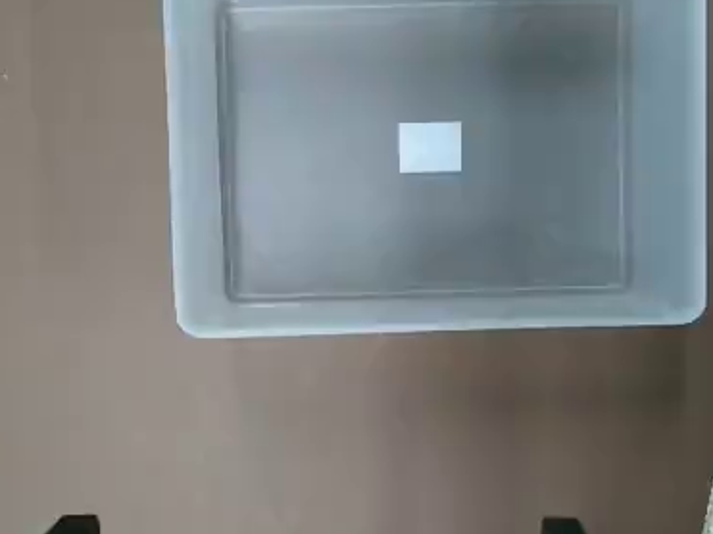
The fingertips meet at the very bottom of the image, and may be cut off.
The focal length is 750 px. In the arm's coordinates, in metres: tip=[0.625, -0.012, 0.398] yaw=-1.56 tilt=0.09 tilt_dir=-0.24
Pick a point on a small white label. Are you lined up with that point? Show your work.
Small white label: pixel (431, 150)
Spot straight below the gripper: (351, 332)
Error right in the image ~ 0.058 m
Error up in the image ~ 0.134 m
Image right, in the arm's axes = (cos(yaw), sin(yaw)) = (cos(-1.56), sin(-1.56)) = (0.011, -1.000)
Image up, in the arm's axes = (-sin(yaw), cos(yaw)) = (1.000, 0.011)
Move = error right * image right + error up * image up = 0.058 * (0.011, -1.000) + 0.134 * (1.000, 0.011) = (0.135, -0.057) m
New position = tip + move = (0.625, -0.012) + (0.135, -0.057) = (0.760, -0.069) m
Length of the move = sqrt(0.135**2 + (-0.057)**2) = 0.147 m
Lined up (within 0.02 m)? 0.147 >= 0.02, so no
